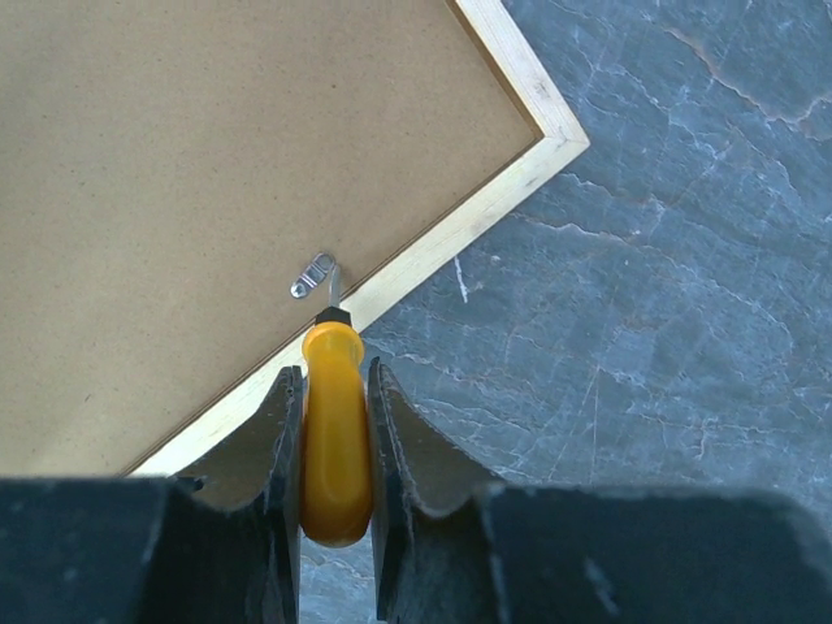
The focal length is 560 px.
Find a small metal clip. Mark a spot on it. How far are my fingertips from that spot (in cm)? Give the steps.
Where the fingertips would meet: pixel (339, 377), depth ≈ 15.0 cm
Small metal clip: pixel (312, 276), depth ≈ 23.8 cm
Ahead = object depth − fingertip depth = 23.8 − 15.0 = 8.8 cm
Right of the fingertips ≈ -1.2 cm
Down from the fingertips ≈ -3.3 cm
Distance = √(ahead² + right² + down²) = √(8.8² + (-1.2)² + (-3.3)²) = 9.5 cm
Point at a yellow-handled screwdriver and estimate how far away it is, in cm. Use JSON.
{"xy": [342, 384], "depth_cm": 12.3}
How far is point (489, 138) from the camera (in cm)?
23.8
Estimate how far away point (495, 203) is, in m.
0.24
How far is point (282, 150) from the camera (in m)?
0.23
